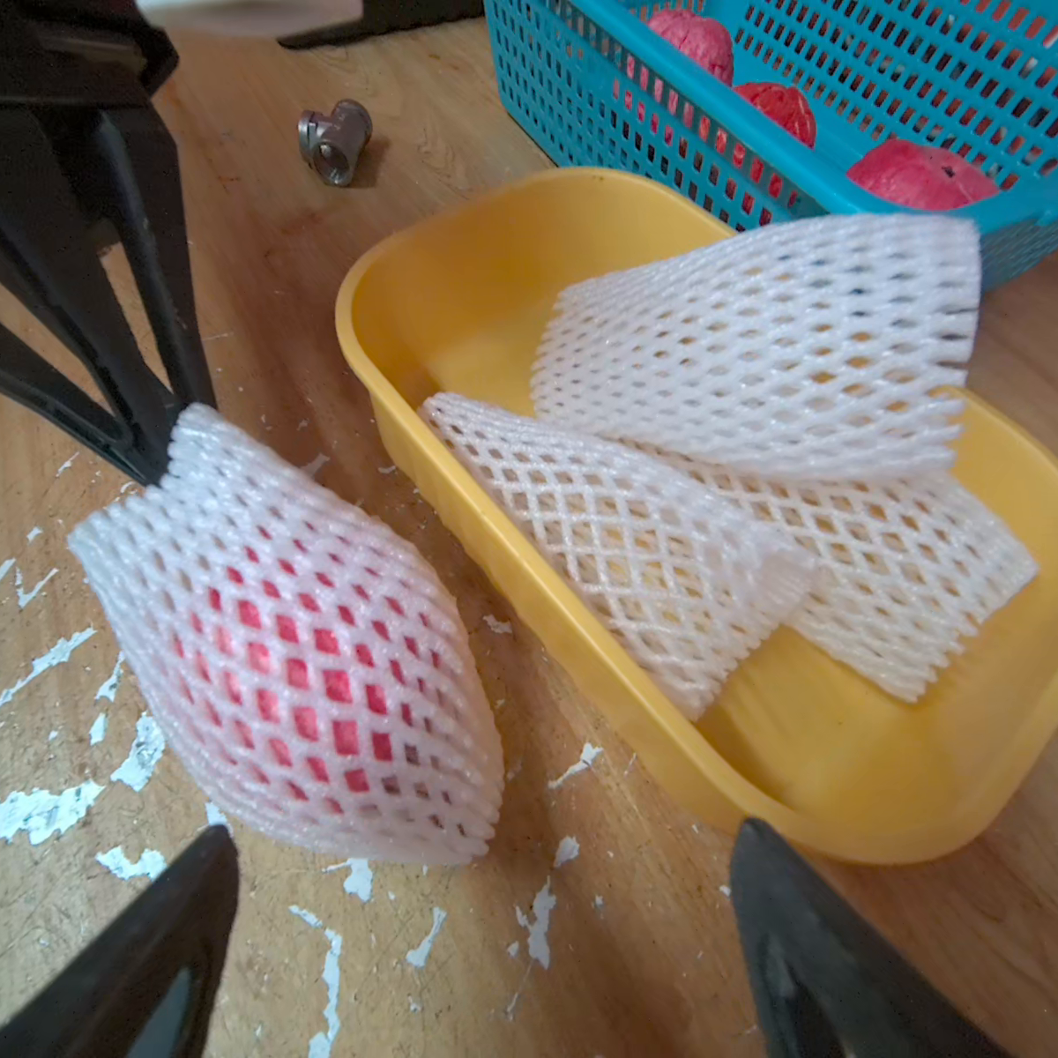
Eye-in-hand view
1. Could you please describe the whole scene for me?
A yellow plastic tray holding white foam mesh sleeves sits on a worn wooden surface, with a blue-green perforated basket of reddish-pink round objects behind it. To the left, a black gripping device touches a foam sleeve that has a reddish-pink object inside. A small metal fitting lies on the surface in the background, and two dark gripper fingers appear at the bottom edge.
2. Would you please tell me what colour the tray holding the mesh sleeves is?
The tray is yellow.
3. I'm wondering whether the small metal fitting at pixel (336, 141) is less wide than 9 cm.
yes
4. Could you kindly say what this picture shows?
The picture shows a robotic workspace where a reddish-pink object sits inside a white foam mesh sleeve, next to a tray of more sleeves and a basket of similar objects.
